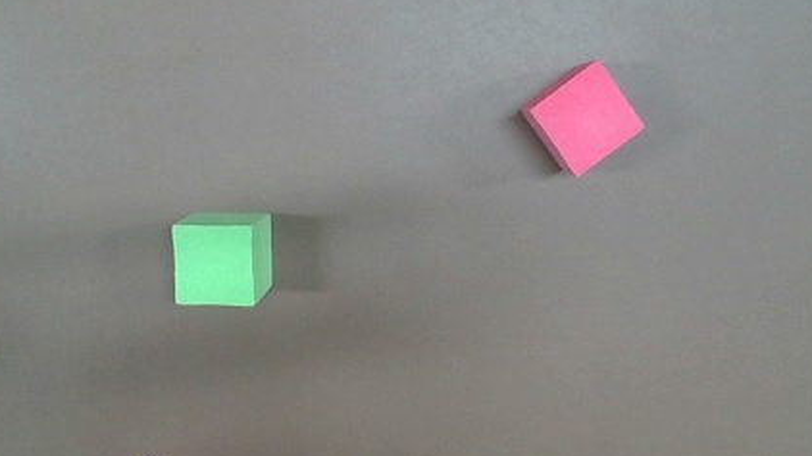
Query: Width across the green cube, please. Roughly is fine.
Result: Approximately 7 cm.
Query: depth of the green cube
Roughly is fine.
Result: Around 54 cm.
